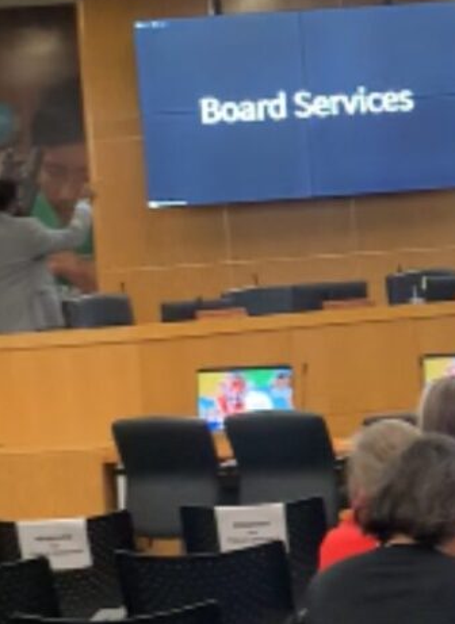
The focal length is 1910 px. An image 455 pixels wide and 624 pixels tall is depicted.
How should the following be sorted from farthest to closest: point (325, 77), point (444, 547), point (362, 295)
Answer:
1. point (325, 77)
2. point (362, 295)
3. point (444, 547)

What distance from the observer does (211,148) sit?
1480cm

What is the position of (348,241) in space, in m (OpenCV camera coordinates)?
(0.97, -0.56, 15.26)

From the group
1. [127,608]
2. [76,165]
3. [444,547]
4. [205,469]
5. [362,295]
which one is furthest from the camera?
[76,165]

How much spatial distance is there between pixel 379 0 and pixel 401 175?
148 centimetres

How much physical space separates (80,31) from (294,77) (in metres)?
1.81

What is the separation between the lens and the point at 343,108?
14762 millimetres

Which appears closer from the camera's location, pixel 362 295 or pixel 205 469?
pixel 205 469

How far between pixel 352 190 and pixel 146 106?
1.73 meters

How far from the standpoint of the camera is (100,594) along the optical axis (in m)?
6.03

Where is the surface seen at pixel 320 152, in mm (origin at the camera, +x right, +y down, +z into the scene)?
(719, -1239, 14814)

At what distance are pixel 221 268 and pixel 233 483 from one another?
673 cm

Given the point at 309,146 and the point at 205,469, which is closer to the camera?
the point at 205,469

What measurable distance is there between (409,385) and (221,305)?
242 centimetres

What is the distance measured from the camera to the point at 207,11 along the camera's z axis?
50.0 feet

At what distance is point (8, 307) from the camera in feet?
32.6

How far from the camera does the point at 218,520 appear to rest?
621cm

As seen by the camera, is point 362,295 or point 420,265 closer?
point 362,295

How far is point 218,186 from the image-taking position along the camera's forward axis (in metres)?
14.9

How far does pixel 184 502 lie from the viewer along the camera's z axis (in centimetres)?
840

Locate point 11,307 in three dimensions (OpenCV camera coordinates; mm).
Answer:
(-1125, -21, 9924)

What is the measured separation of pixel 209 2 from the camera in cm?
1523

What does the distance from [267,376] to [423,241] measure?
6.09 m
